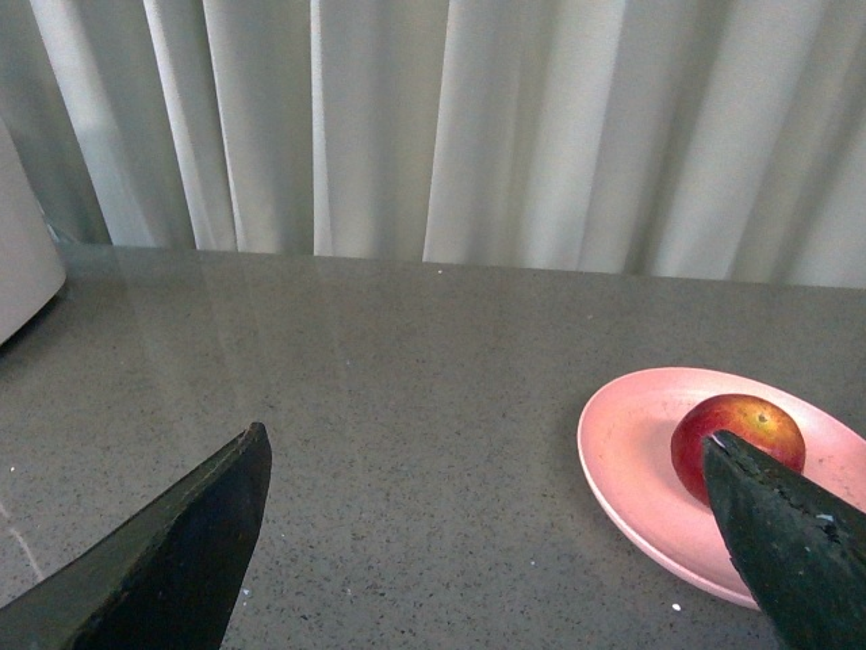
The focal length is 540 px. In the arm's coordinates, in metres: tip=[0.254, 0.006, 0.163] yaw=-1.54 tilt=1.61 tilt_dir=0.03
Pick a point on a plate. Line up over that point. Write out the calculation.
Plate: at (636, 462)
Where the gripper would land: below the image
Offset right in the image ~ 0.156 m
Offset up in the image ~ 0.242 m
Image right, in the arm's axes = (cos(yaw), sin(yaw)) = (cos(-1.54), sin(-1.54)) = (0.031, -1.000)
Image up, in the arm's axes = (-sin(yaw), cos(yaw)) = (1.000, 0.031)
Move = offset right * image right + offset up * image up = 0.156 * (0.031, -1.000) + 0.242 * (1.000, 0.031) = (0.247, -0.148) m
Goal = tip + move = (0.254, 0.006) + (0.247, -0.148) = (0.501, -0.142) m
Distance to move = sqrt(0.247**2 + (-0.148)**2) = 0.288 m
Lined up before the move (within 0.02 m)? 0.288 >= 0.02, so no
